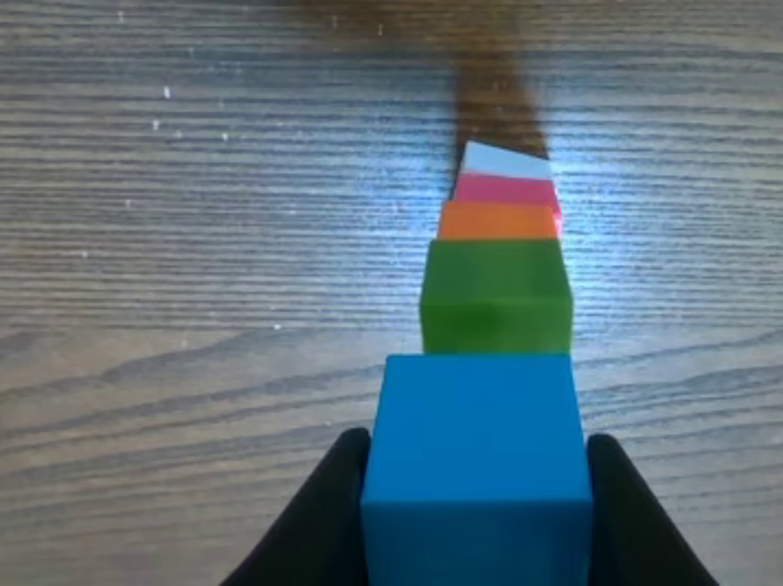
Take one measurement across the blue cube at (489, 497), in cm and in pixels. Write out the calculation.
True span ~ 2.5 cm
Edge pixels: (362, 497), (591, 497)
Span in pixels = 591 - 362 = 229 px
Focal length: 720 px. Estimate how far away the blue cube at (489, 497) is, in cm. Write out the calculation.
Depth = focal length * true span / span in pixels = 720 * 2.5 / 229 = 7.9 cm
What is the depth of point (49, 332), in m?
0.237
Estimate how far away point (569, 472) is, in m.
0.083
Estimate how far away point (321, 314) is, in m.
0.236
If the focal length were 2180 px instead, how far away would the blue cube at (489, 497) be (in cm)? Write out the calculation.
Depth = focal length * true span / span in pixels = 2180 * 2.5 / 229 = 23.8 cm
